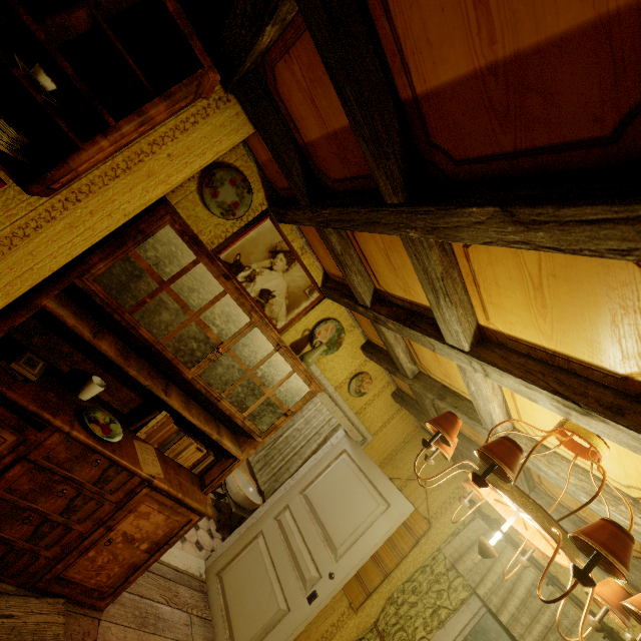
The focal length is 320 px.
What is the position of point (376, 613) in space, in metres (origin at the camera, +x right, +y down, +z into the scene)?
(0.54, 2.86, 3.12)

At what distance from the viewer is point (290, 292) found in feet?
9.34

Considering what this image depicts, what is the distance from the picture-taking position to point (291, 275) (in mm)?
2805

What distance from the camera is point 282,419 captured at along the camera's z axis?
2.65 metres

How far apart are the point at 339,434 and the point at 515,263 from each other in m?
3.18

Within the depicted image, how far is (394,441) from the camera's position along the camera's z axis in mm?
4125

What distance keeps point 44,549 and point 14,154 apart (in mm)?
2239

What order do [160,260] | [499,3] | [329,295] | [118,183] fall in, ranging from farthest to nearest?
[329,295] → [160,260] → [118,183] → [499,3]

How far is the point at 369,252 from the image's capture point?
199 centimetres

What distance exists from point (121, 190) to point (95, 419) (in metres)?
1.42

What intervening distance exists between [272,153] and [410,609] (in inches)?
154

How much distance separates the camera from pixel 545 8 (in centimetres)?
63

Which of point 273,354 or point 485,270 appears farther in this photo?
point 273,354

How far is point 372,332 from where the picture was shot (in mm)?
3115

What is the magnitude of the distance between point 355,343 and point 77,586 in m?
2.79

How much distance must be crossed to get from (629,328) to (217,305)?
1.97m

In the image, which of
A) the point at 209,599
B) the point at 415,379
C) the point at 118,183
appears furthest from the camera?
the point at 209,599

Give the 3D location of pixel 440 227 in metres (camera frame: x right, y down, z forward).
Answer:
(0.42, -0.32, 1.12)

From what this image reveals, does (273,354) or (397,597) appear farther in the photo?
(397,597)

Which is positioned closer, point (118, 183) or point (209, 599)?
point (118, 183)

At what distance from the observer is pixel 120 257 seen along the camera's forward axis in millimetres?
1810

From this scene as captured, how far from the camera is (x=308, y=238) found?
2.70 m

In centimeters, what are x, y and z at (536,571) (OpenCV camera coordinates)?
(187, 217, 278)
